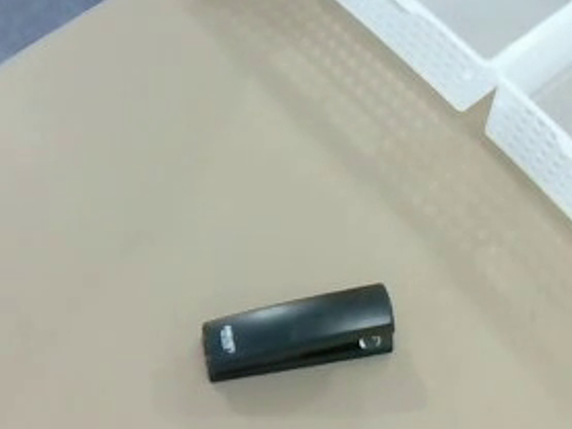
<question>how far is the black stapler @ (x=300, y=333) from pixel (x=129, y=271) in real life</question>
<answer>It comes to 13.1 cm.</answer>
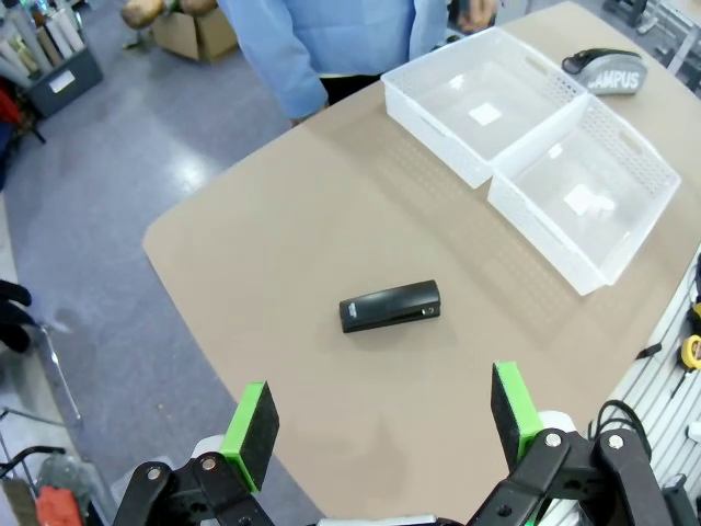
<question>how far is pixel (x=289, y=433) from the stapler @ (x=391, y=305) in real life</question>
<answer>It comes to 18.8 cm.</answer>
